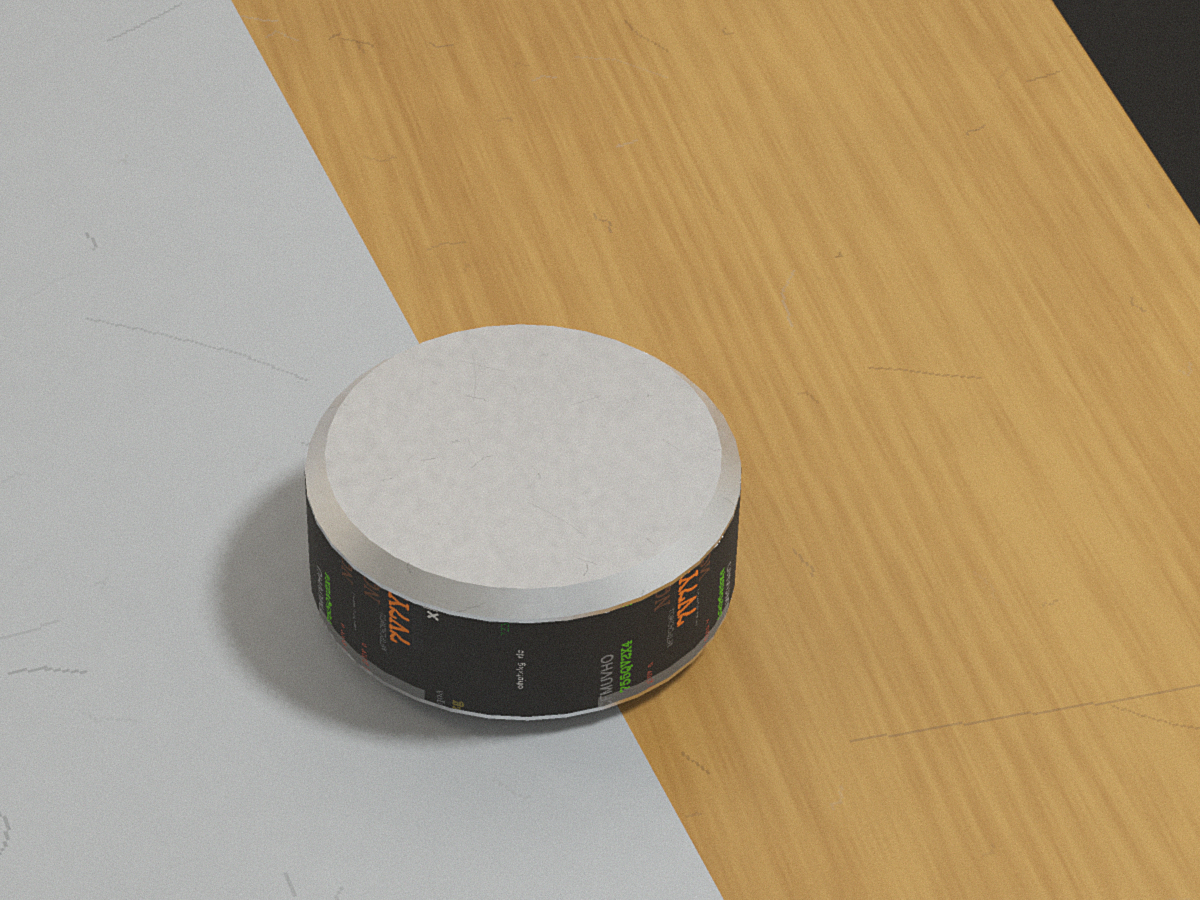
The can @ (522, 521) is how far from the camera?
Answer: 0.637 m
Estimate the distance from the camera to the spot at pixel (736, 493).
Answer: 0.649 m
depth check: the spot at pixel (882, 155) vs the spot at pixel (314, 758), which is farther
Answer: the spot at pixel (882, 155)
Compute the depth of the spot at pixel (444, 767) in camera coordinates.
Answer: 0.636 m
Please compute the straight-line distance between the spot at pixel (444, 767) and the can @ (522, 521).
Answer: 0.049 m
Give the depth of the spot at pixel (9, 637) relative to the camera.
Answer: 0.660 m
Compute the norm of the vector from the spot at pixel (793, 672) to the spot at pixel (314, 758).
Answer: 0.095 m
